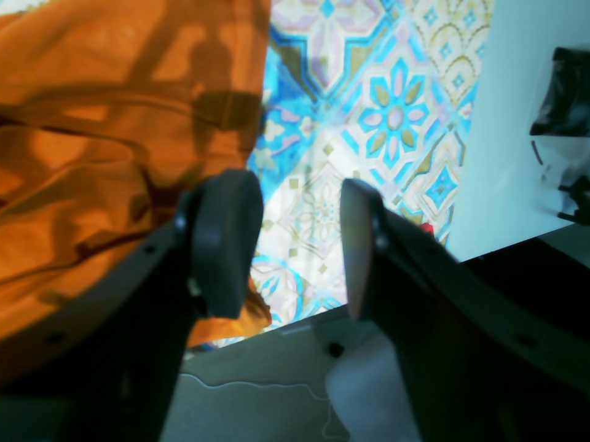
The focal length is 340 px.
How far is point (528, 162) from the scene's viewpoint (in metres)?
0.353

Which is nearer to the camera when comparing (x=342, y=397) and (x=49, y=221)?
(x=49, y=221)

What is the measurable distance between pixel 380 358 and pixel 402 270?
0.866 metres

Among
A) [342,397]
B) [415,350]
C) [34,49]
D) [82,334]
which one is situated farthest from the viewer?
[342,397]

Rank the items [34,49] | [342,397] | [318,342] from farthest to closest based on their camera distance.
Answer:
[318,342] → [342,397] → [34,49]

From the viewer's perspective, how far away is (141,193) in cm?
18.0

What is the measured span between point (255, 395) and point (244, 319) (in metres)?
1.308

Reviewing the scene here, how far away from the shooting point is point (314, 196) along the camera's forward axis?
24.2 centimetres

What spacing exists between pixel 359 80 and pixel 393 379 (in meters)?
0.873

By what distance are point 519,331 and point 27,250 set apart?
0.208m

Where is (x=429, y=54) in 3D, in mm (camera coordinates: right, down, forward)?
(97, -120, 245)

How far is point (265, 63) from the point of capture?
0.627 feet

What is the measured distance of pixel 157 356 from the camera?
0.248ft

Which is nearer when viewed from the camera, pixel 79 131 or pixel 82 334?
pixel 82 334

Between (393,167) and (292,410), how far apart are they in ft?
5.021

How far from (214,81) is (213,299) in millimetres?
134

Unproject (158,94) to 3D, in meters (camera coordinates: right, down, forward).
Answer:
(-0.070, -0.065, 0.172)

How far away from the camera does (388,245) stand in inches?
3.33

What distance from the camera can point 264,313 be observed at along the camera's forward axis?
0.244m

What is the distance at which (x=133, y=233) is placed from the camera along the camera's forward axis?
188 mm

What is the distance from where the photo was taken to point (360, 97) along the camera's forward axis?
9.07 inches

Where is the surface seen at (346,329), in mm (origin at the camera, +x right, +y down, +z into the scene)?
(203, 430, 1336)

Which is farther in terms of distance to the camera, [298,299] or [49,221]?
[298,299]
